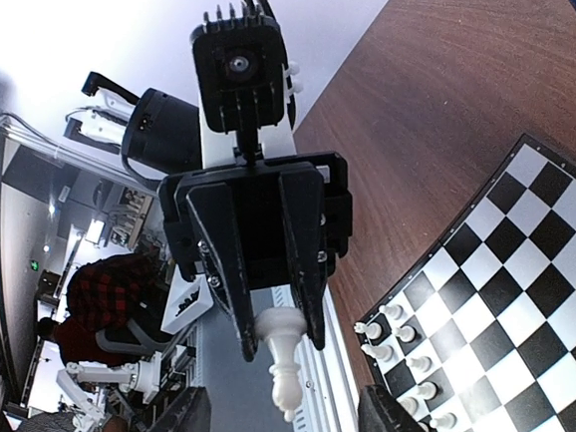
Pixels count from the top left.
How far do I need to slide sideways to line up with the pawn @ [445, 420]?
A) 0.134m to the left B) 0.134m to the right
B
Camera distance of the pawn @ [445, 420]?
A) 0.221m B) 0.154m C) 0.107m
A
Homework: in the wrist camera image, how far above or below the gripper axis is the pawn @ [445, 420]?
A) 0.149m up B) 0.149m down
B
